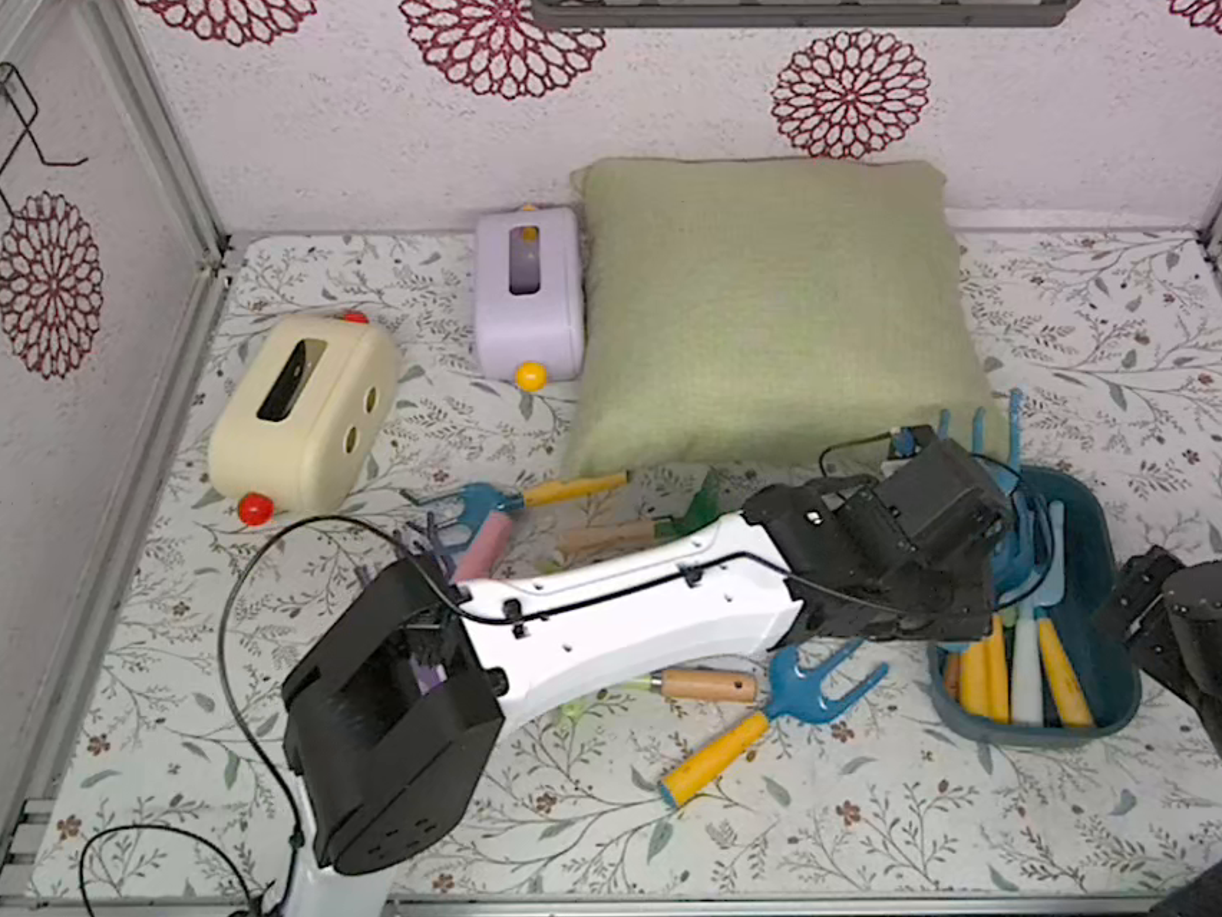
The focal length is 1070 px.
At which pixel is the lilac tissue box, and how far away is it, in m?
(529, 256), 1.085 m
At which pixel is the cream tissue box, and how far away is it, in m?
(306, 419), 0.959 m
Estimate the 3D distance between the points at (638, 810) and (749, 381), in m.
0.367
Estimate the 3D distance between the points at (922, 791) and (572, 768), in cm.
28.0
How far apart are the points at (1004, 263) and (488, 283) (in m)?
0.590
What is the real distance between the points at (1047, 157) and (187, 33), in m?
0.933
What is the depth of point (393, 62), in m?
1.103
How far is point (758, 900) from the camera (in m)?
0.811
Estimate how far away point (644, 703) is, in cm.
89.2
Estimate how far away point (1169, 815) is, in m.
0.841
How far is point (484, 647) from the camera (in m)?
0.475
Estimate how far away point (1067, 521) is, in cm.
96.0
